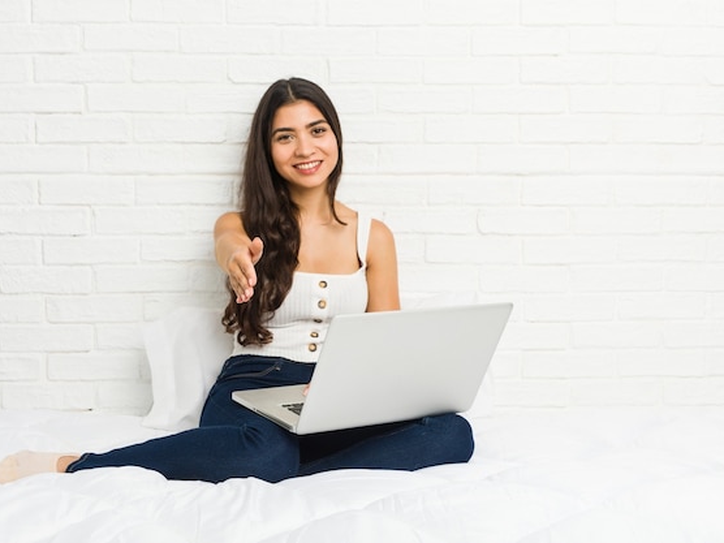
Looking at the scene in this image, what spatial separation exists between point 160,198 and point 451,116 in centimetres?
80

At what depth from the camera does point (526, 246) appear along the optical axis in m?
2.31

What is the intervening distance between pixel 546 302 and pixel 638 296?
258mm

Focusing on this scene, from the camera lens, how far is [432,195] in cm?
228

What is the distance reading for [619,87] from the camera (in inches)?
90.0

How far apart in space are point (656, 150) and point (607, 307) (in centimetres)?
45

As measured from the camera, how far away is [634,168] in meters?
2.30

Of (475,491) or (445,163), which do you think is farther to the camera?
(445,163)

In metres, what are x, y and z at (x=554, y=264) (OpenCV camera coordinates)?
(0.52, -0.02, 2.32)

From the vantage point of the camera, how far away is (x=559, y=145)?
7.51 feet

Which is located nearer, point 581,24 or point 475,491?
point 475,491

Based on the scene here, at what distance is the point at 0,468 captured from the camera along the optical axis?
1.52 m

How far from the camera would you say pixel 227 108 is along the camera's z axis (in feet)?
7.35

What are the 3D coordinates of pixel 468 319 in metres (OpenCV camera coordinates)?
(0.19, 0.09, 1.52)

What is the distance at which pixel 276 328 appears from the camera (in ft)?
6.73

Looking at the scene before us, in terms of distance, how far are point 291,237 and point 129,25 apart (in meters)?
0.70

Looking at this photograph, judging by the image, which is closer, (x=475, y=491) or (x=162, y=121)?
(x=475, y=491)

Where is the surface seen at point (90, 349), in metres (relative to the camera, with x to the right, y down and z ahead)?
(-0.73, 0.21, 2.29)

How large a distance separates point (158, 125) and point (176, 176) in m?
0.14

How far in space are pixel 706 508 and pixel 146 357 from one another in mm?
1510

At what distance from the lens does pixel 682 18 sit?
228 centimetres
